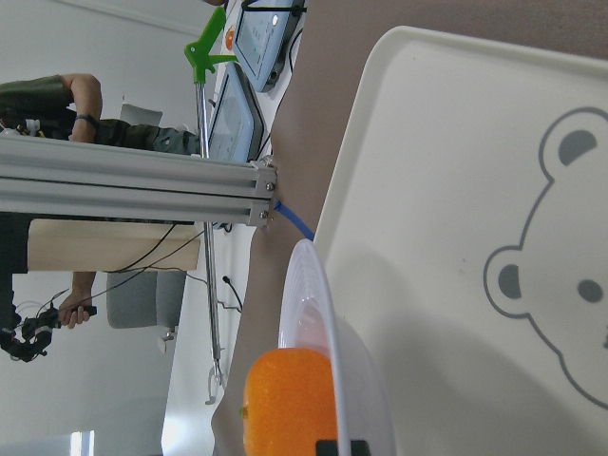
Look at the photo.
Tell me the distance from the camera to the point at column 349, row 303.
A: 57.1 cm
B: 18.3 cm
C: 32.3 cm
-> C
Depth estimate for the point at column 532, row 372, please.
A: 19.5 cm
B: 31.6 cm
-> A
Estimate depth: the point at column 442, row 268.
A: 24.5 cm
B: 16.0 cm
-> A
